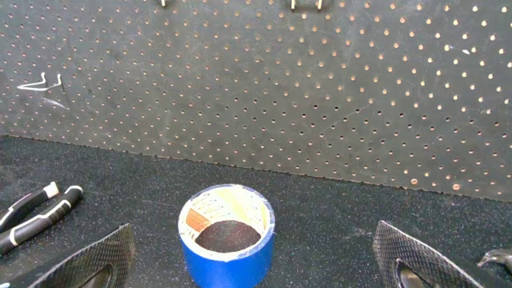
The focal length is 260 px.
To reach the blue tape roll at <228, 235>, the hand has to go left.
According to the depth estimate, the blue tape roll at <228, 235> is 28 centimetres from the camera.
